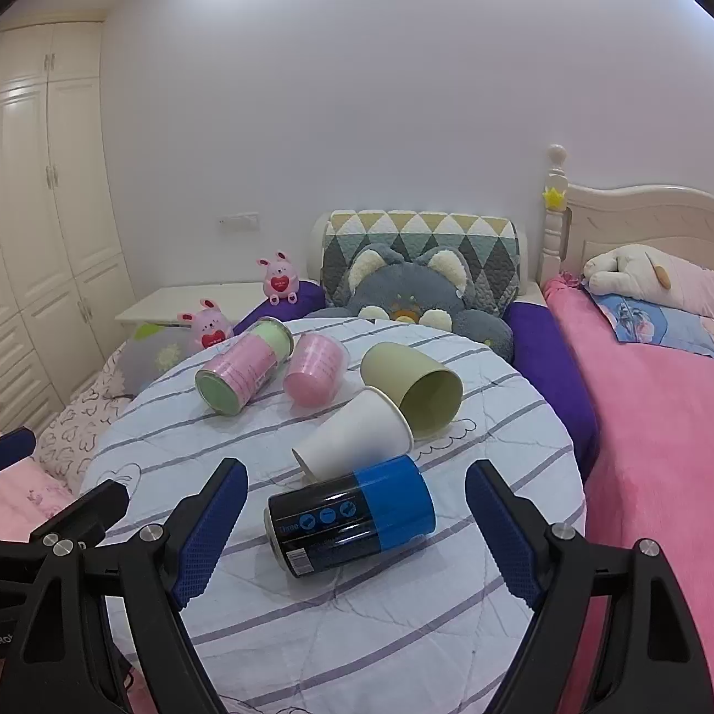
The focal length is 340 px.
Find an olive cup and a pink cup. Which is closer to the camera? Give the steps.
Olive cup: at (410, 384), depth ~ 29.3 cm
Pink cup: at (312, 368), depth ~ 36.0 cm
Comparison: 29.3 < 36.0
Answer: olive cup
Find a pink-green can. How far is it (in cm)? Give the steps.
Location: (244, 364)
Endpoints: (229, 345), (263, 384)
Size in pixels = sqrt((263 - 229)**2 + (384 - 345)**2) = 52 px
Real size ~ 6.1 cm
Depth = focal length * real size / size in pixels = 340 * 6.1 / 52 = 39.9 cm
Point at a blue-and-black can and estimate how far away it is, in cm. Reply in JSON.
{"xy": [351, 517], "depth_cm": 20.2}
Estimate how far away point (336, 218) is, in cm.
112.0
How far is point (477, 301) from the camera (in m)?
0.982
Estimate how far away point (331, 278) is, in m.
1.110
